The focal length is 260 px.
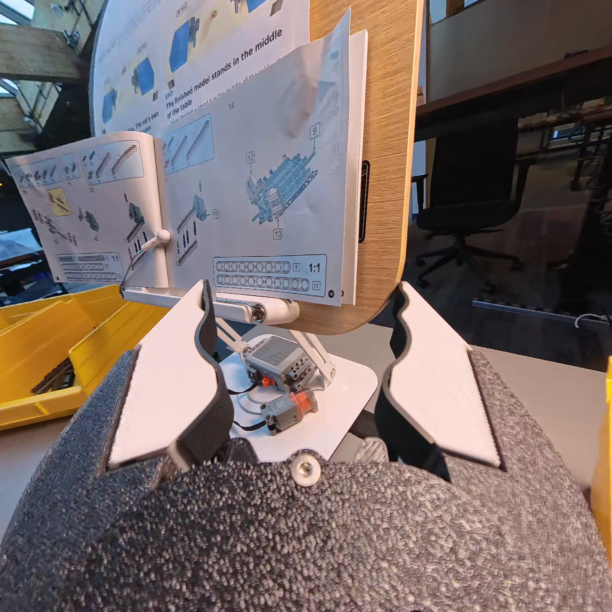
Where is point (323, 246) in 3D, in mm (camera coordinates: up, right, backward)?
(30, 9, -131)

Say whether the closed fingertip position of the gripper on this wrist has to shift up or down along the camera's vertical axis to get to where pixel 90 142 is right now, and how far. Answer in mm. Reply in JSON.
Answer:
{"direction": "up", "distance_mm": 127}

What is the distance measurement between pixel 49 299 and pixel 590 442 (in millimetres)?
891

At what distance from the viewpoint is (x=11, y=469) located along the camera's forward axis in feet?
1.00

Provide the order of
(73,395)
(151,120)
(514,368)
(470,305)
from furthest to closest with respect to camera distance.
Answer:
(470,305) → (73,395) → (514,368) → (151,120)

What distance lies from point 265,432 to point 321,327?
0.18 m

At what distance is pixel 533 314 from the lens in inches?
53.54

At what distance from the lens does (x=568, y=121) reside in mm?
1966

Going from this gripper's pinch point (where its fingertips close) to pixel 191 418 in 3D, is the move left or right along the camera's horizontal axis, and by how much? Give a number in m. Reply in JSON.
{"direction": "left", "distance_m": 0.029}

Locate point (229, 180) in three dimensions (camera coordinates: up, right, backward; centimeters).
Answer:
(8.1, -5.0, -16.7)

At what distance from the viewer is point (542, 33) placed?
224.3 cm

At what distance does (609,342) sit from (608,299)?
0.967 feet

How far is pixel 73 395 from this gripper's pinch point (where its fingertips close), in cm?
36.5

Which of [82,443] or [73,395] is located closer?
[82,443]

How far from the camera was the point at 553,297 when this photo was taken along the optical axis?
4.727 feet

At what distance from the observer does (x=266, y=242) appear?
15.4 centimetres

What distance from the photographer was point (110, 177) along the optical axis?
0.746 feet

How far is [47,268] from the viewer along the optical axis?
82.31 inches

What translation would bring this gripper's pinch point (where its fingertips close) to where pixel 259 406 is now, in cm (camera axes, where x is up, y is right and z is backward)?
(-13.0, -5.4, -14.4)

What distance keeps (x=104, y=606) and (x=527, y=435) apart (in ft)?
0.29

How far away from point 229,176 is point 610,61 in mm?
1400

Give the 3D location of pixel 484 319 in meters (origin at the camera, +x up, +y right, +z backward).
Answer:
(-0.077, 0.993, -1.425)

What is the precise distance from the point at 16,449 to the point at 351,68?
1.756 feet

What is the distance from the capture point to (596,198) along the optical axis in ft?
3.78

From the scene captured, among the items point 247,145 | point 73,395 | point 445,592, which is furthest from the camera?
point 73,395

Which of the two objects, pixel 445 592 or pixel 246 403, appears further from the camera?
pixel 246 403

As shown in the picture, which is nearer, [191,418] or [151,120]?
[191,418]
